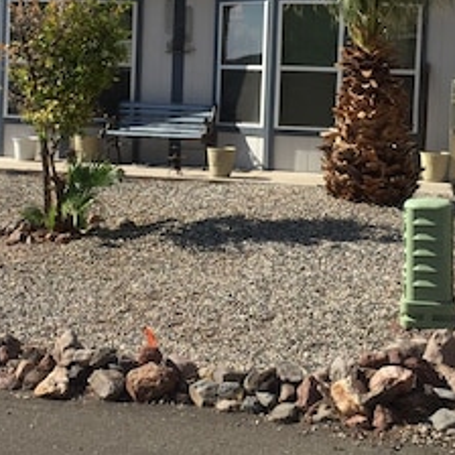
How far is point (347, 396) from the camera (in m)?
5.539
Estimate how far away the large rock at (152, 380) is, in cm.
585.5
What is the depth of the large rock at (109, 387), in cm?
592.6
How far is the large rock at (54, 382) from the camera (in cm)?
595.7
